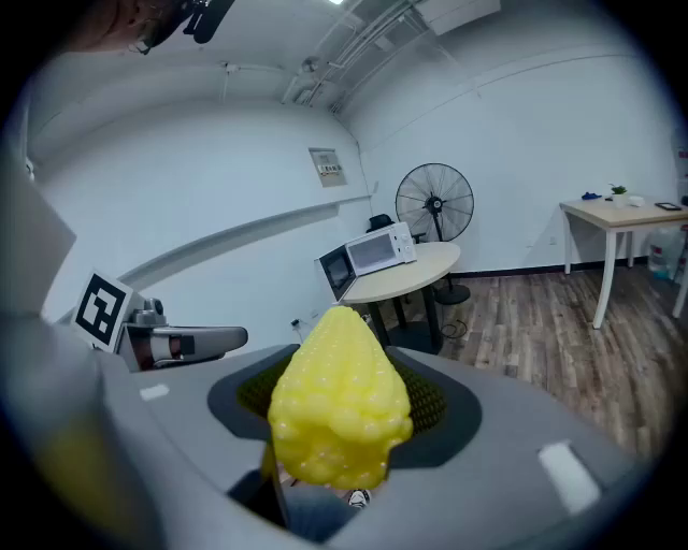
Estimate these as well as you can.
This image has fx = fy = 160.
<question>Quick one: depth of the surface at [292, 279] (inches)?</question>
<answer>About 65.6in</answer>
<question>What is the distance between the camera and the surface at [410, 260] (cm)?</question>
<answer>About 98.1cm</answer>
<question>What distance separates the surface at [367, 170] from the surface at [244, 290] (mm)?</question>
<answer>About 2309mm</answer>
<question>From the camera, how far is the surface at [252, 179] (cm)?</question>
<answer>About 130.9cm</answer>
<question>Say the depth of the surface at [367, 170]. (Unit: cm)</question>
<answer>About 224.3cm</answer>
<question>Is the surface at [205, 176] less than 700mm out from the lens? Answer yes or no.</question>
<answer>No</answer>
